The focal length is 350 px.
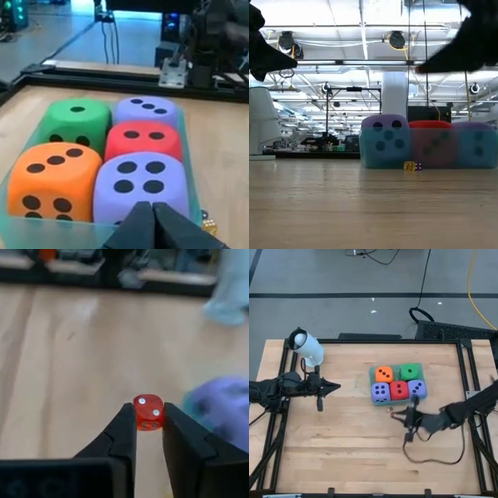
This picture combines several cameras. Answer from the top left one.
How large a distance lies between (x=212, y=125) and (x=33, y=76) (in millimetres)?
387

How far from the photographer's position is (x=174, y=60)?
81.6cm

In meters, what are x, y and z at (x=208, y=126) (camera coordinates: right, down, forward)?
(0.140, 0.004, 0.586)

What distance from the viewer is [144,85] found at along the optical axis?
2.308 feet

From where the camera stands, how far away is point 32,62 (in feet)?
12.13

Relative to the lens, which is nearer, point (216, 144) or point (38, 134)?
point (38, 134)

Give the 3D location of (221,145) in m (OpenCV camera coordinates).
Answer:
(0.148, 0.032, 0.527)

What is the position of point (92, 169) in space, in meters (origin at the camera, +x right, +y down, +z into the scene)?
(-0.031, 0.043, 0.322)

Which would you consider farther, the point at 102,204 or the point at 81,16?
the point at 81,16

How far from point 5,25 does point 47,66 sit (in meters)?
4.37

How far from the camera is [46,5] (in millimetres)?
5947

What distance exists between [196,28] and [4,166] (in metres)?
0.42

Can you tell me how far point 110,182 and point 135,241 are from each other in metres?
0.22

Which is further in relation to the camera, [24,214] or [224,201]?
[224,201]

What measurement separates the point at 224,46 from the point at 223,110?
4.73 inches

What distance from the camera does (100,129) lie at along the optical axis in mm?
415

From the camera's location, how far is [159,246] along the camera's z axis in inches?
3.34

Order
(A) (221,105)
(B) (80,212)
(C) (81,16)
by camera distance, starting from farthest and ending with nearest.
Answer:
(C) (81,16), (A) (221,105), (B) (80,212)

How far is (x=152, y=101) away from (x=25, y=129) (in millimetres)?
221

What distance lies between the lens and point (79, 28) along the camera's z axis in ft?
16.23

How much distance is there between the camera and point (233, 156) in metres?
0.50

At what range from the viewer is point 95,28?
4.71 m

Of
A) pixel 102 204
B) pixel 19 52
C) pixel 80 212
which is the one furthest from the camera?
pixel 19 52
